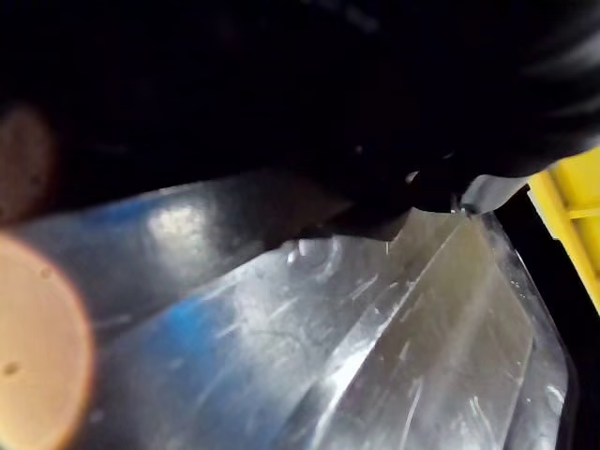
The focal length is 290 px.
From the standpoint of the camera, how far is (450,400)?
11.1cm

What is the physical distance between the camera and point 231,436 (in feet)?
0.21

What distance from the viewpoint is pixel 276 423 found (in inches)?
2.72

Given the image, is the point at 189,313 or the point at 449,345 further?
the point at 449,345

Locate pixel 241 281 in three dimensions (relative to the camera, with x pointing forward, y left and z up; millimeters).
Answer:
(75, 17, -10)

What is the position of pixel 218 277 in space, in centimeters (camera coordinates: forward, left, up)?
(7.2, 2.1, -0.9)

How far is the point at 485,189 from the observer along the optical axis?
75 millimetres

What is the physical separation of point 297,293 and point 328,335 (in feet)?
0.05

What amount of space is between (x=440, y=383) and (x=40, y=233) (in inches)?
4.90

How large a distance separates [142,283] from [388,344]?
76mm

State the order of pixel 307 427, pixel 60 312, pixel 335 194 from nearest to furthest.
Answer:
pixel 60 312 → pixel 307 427 → pixel 335 194

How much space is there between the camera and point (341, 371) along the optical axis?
8.4 centimetres

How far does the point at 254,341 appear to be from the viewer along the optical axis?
73 mm

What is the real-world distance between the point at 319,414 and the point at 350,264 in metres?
0.04

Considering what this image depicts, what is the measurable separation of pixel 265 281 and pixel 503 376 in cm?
12.9

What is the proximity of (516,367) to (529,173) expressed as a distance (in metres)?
0.12

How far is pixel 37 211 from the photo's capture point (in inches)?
2.08

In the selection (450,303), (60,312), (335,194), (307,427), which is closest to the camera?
(60,312)

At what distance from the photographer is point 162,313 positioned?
62 mm

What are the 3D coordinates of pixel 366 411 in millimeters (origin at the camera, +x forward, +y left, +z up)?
(84, -17, -48)

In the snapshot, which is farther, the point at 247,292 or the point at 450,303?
the point at 450,303

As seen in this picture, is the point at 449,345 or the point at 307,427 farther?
the point at 449,345

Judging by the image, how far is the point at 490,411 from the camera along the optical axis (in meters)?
0.12
